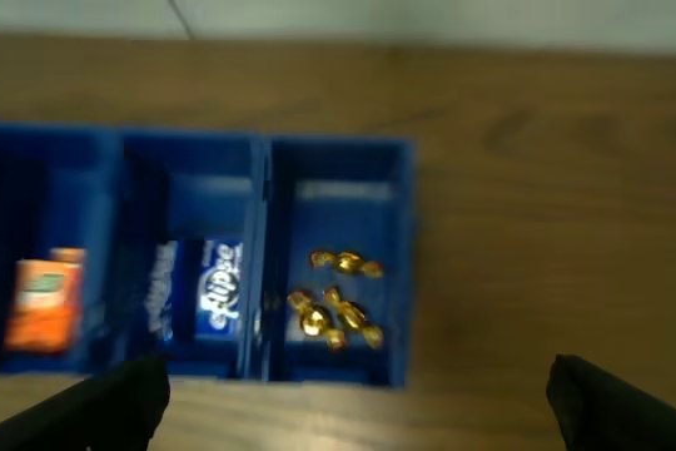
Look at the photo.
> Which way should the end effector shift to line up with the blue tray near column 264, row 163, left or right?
left
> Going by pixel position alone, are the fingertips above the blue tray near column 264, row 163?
no
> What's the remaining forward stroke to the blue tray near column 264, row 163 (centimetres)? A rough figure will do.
14
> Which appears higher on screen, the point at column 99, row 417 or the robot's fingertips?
the robot's fingertips
